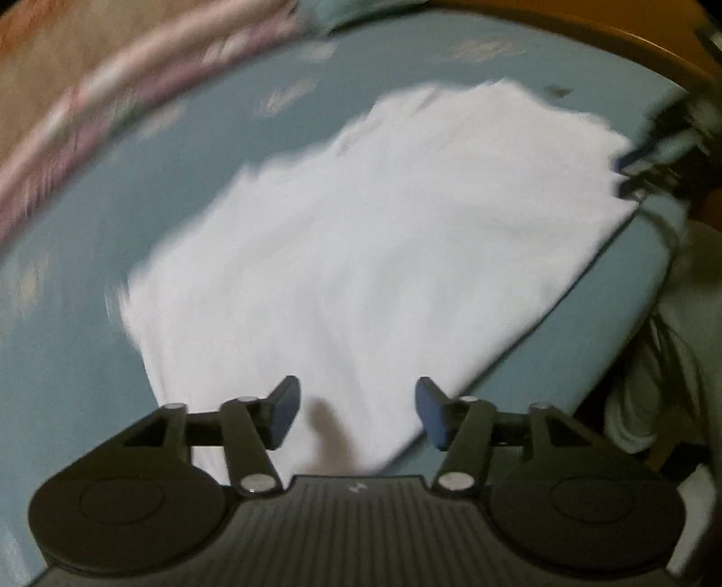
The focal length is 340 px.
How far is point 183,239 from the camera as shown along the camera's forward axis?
294 mm

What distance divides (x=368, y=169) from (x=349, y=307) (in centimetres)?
14.7

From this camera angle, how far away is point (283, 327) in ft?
0.695

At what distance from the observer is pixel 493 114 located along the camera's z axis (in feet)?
0.999

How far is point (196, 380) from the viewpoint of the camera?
0.666ft

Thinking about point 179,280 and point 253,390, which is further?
point 179,280

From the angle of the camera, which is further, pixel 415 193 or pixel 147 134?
pixel 147 134

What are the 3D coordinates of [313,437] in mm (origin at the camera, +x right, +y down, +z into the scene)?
(-24, 69, 171)

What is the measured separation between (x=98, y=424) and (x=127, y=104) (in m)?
0.855

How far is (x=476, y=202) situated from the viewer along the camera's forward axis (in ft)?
0.778

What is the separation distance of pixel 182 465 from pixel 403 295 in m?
0.164

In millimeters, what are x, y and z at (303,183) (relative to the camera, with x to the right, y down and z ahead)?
(-51, -115, 296)

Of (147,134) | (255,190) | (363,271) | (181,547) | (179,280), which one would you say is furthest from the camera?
(147,134)

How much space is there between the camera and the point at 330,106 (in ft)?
1.295

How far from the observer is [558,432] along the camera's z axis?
0.282 feet

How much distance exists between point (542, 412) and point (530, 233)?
159 mm

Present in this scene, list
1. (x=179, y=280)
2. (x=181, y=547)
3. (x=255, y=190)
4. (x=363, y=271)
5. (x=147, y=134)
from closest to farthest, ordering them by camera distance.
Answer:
1. (x=181, y=547)
2. (x=363, y=271)
3. (x=179, y=280)
4. (x=255, y=190)
5. (x=147, y=134)

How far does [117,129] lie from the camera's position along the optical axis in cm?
63.5

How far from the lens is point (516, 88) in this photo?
33.5 centimetres

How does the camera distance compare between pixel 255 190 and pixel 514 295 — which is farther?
pixel 255 190

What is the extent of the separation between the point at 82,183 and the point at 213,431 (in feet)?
2.745

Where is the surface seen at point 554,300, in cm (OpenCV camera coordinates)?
(11.9, -0.5, 18.1)

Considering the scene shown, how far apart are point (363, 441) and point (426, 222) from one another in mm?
155
